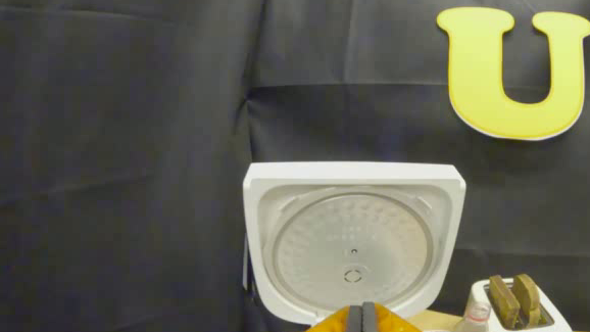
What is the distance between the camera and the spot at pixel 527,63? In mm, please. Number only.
558
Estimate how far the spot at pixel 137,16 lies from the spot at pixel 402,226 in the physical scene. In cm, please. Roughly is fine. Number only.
78
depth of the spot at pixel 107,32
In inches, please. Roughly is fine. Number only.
24
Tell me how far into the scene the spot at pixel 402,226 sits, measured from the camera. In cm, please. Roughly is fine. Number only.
39
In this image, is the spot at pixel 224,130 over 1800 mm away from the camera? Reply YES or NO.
NO.
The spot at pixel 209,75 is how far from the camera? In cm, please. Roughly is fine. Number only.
87
